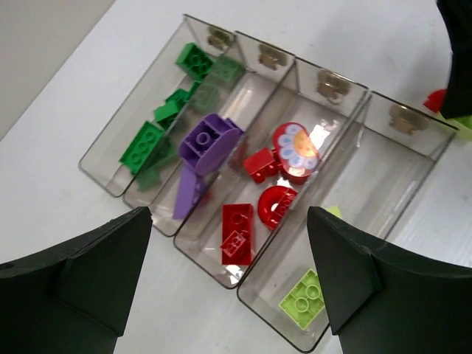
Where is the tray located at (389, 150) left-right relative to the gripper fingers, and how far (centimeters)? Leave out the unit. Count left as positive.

-17.0

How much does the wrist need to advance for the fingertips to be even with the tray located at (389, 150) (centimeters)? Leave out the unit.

14.0

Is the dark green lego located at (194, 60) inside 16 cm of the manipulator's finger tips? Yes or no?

No

